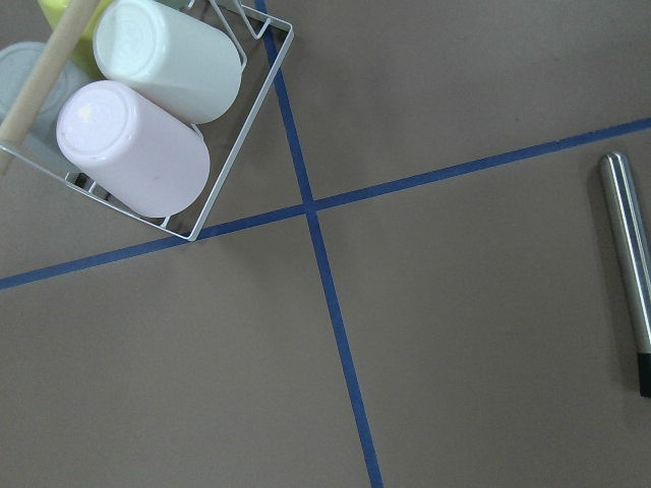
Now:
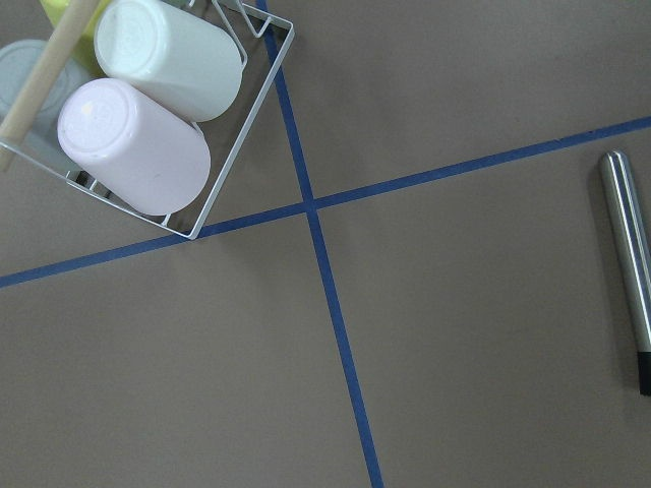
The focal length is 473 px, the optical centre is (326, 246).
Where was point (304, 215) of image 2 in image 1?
[304, 216]
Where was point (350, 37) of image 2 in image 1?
[349, 38]
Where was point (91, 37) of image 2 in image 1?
[89, 39]
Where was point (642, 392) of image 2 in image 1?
[642, 394]
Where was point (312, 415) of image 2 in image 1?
[312, 417]
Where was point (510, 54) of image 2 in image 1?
[509, 55]
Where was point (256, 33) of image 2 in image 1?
[256, 34]
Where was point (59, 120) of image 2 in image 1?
[58, 122]
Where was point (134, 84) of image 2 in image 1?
[133, 87]
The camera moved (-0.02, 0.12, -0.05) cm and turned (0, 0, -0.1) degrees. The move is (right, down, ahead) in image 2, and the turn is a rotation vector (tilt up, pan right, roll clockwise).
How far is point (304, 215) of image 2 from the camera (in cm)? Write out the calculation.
In image 1: (304, 216)
Lens distortion: small
Corrected for the turn = (304, 216) rotated by (0, 0, 0.1) degrees = (304, 216)
Shift in y = 216 - 215 = 1 px, too small to triangulate
Depth ≈ 43.3 cm
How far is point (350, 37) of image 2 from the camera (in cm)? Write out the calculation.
In image 1: (349, 38)
Lens distortion: small
Corrected for the turn = (349, 38) rotated by (0, 0, 0.1) degrees = (349, 38)
Shift in x = 349 - 350 = -1 px, too small to triangulate
Depth ≈ 45.5 cm
